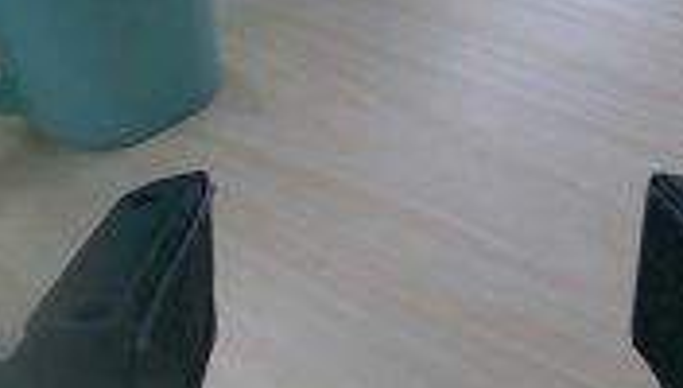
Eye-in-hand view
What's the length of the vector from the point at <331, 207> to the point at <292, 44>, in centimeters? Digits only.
10
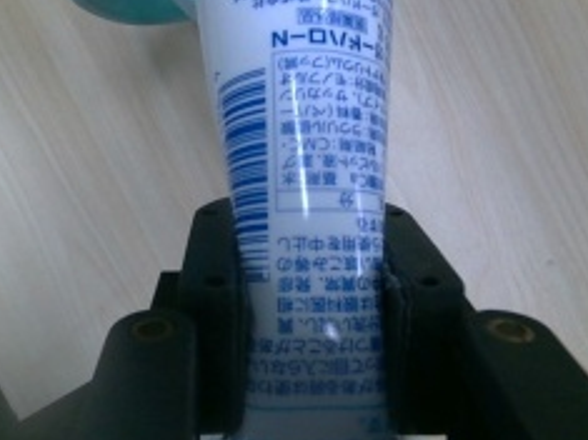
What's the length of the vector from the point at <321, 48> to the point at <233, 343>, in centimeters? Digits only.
5
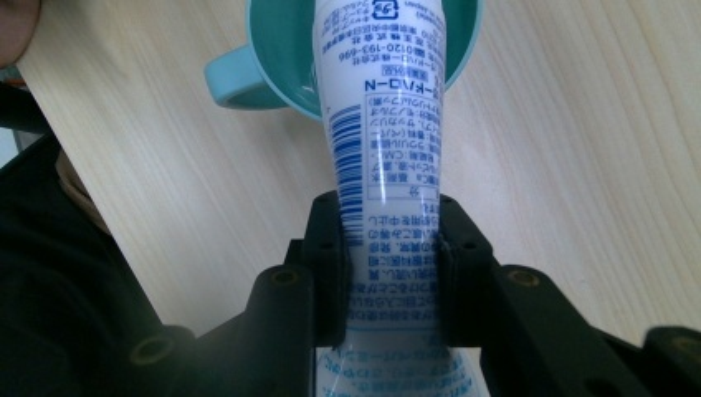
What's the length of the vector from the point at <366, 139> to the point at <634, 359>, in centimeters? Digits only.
7
